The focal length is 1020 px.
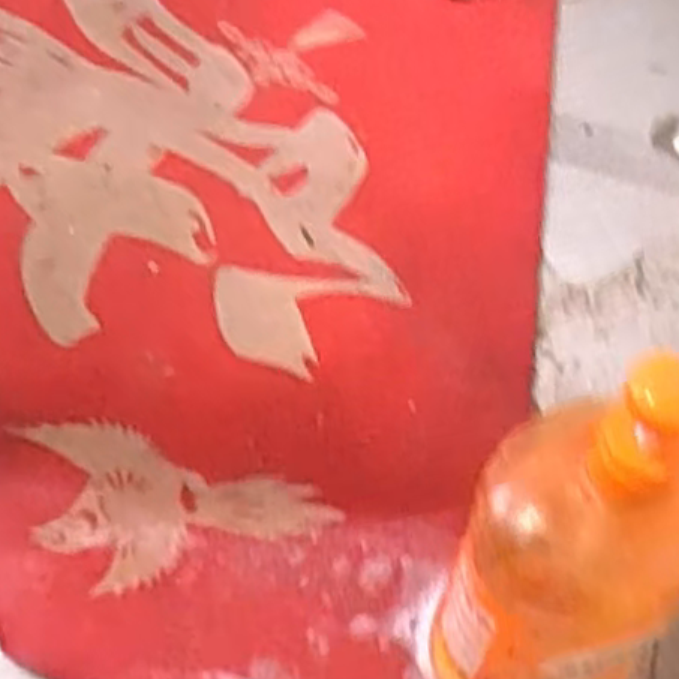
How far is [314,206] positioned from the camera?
693 mm

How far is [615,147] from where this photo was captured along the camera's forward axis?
0.810m

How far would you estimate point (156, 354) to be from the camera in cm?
59.8

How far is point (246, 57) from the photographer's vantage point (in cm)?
80.9

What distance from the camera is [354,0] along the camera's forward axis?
898 millimetres

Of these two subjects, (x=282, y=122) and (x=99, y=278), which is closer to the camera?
(x=99, y=278)

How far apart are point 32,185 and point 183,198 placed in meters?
0.084

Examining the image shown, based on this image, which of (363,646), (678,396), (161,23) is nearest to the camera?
(678,396)

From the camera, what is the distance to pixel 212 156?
65.0 cm

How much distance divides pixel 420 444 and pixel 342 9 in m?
0.453

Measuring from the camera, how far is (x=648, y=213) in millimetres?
771

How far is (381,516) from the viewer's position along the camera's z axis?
2.020 ft

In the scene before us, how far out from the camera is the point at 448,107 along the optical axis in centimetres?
87.1

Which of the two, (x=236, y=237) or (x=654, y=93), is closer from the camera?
(x=236, y=237)

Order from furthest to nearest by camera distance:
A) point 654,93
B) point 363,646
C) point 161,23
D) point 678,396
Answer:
point 654,93
point 161,23
point 363,646
point 678,396

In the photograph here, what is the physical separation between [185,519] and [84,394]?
0.093 m

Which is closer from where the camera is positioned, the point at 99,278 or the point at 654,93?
the point at 99,278

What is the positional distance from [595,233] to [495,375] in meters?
0.168

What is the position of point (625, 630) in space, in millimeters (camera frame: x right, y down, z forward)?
(124, 125, 443)

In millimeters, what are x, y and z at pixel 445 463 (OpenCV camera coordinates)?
(64, 74, 615)

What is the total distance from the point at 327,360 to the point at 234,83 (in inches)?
9.82

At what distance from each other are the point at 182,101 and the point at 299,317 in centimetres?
17.7

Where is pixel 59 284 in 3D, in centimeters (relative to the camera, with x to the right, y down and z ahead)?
(-15.7, -3.2, 58.8)
